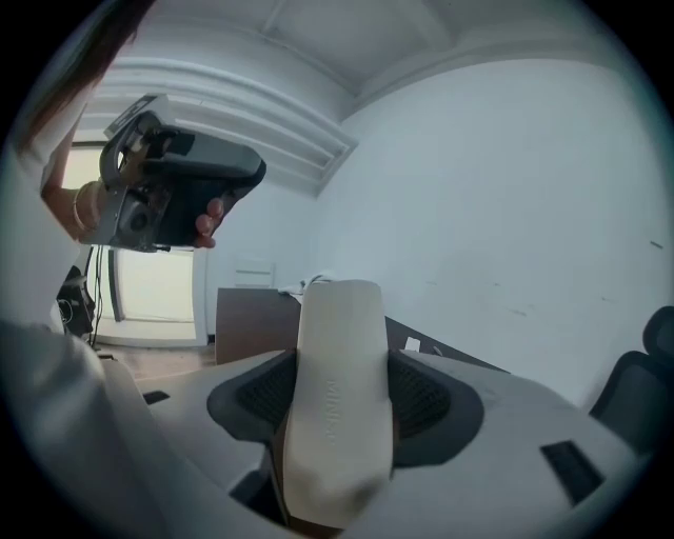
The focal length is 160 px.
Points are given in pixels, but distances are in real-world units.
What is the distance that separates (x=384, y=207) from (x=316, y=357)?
1.11m

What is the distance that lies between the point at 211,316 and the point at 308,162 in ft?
6.56

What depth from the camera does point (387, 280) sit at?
3.202 ft

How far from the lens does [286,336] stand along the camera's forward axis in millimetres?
523

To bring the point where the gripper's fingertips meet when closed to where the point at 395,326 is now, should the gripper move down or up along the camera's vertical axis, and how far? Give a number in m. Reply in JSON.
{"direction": "down", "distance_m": 0.244}

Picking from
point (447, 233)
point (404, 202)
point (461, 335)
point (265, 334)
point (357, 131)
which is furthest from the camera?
point (357, 131)

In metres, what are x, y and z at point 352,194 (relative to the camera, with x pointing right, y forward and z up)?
(0.123, 1.320, 0.681)

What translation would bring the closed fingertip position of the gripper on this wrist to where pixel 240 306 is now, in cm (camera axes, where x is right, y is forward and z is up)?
(-43.2, 53.7, -10.7)

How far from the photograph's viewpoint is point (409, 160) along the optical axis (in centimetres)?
89.5

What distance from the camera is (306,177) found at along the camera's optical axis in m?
1.72

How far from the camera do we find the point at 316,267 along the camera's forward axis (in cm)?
164.4

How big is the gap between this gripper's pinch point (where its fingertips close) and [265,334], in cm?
49.0

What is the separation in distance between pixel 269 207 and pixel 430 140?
1542 millimetres

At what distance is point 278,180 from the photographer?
153.9 cm

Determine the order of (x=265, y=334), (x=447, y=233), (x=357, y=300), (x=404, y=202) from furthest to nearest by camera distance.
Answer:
(x=404, y=202) → (x=447, y=233) → (x=265, y=334) → (x=357, y=300)

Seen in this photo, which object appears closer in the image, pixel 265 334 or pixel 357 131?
pixel 265 334

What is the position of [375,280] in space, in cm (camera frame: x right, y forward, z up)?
(24.8, 104.5, -6.1)

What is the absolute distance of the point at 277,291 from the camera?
98.8cm

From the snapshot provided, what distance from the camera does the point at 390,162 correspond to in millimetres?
1022

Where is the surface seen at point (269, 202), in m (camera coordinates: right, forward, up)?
(-0.730, 1.531, 0.727)

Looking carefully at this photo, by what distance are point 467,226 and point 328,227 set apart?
118.6 cm

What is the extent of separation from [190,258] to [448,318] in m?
1.95

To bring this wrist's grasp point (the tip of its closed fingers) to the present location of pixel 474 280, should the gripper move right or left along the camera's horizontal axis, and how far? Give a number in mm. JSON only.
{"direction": "right", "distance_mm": 627}

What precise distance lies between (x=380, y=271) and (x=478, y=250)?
574 millimetres

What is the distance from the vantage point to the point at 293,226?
1751 mm

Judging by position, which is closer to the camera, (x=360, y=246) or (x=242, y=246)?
(x=360, y=246)

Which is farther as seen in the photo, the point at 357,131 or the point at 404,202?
the point at 357,131
